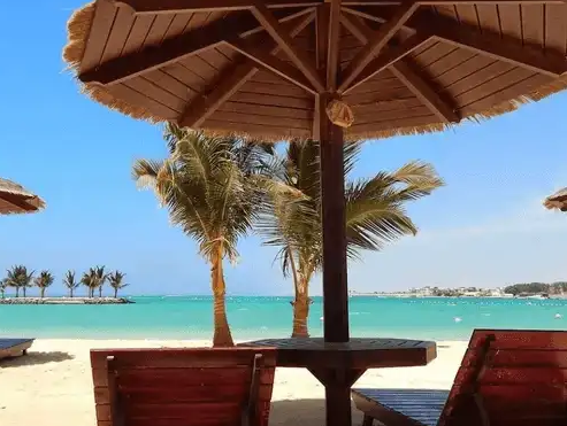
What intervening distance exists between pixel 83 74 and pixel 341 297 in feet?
7.14

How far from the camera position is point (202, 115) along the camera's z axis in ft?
15.5

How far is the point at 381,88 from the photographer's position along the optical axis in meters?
5.04

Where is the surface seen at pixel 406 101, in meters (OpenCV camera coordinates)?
(1.07, -0.97, 5.02)

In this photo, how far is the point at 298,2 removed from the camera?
136 inches

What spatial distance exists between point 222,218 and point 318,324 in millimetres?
24193

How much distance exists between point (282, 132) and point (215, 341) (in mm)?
7828

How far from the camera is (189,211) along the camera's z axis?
11990 mm

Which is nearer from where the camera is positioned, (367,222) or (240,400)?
(240,400)

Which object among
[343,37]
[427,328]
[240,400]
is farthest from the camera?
[427,328]

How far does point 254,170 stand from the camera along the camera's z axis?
12949 mm

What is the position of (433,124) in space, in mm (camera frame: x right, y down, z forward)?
(1328, -790, 5139)

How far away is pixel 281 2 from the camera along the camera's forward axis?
3.40 m

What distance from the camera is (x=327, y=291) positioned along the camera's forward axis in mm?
3680

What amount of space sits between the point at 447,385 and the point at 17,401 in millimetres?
4916

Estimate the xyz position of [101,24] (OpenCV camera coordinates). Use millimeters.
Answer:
(-1013, -1050, 3130)

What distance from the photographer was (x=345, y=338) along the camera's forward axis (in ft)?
12.2

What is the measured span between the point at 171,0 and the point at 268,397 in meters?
2.17

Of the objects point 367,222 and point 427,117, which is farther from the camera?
point 367,222

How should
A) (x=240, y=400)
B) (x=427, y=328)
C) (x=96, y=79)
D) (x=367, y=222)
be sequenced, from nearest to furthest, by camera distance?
1. (x=240, y=400)
2. (x=96, y=79)
3. (x=367, y=222)
4. (x=427, y=328)

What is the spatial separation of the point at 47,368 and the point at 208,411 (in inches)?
229

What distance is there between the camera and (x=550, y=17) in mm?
3608

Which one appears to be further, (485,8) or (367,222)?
(367,222)
